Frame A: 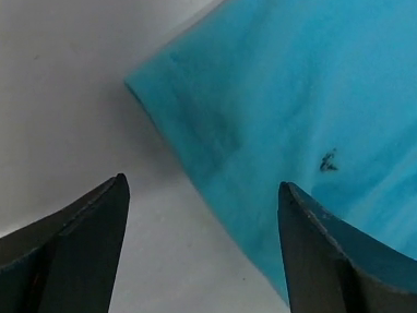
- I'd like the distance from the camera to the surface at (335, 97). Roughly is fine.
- 19 cm
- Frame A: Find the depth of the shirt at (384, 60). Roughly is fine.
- 20 cm
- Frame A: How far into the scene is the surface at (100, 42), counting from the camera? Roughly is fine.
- 14 cm
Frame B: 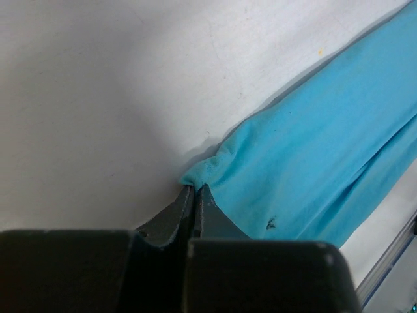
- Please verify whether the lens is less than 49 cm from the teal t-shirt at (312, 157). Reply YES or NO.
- YES
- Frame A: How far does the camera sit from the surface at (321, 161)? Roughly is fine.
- 20 cm
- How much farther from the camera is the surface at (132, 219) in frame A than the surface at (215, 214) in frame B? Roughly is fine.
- 7 cm
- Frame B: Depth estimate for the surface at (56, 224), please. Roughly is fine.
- 11 cm
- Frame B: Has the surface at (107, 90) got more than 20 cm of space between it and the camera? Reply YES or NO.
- NO
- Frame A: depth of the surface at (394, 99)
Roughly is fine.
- 21 cm
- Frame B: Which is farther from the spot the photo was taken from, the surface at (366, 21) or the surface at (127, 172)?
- The surface at (366, 21)
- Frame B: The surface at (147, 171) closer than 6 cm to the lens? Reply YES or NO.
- NO
